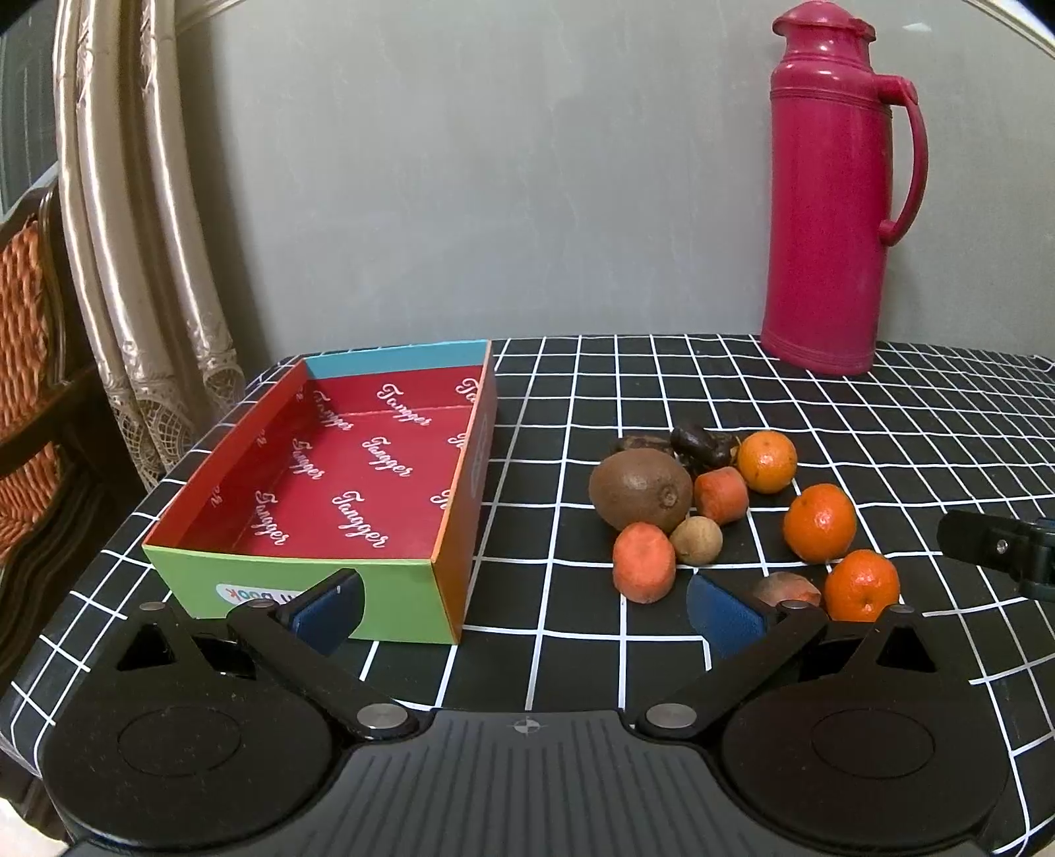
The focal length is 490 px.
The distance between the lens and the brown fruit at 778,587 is 0.194 m.
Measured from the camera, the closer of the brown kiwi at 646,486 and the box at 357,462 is the brown kiwi.
